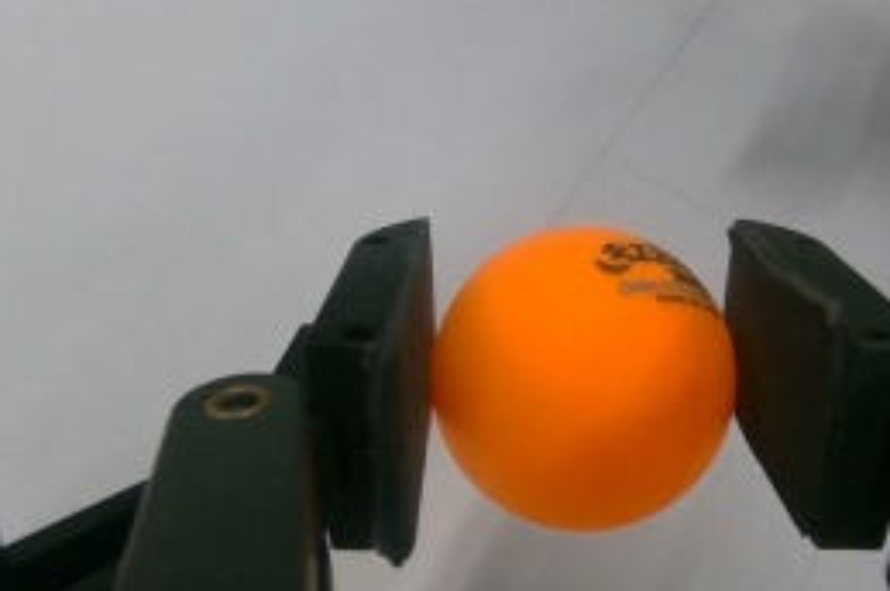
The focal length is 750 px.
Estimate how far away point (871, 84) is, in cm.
25.4
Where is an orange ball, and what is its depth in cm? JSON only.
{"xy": [579, 355], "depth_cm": 7.7}
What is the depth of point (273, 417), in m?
0.072
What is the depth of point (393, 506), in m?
0.084
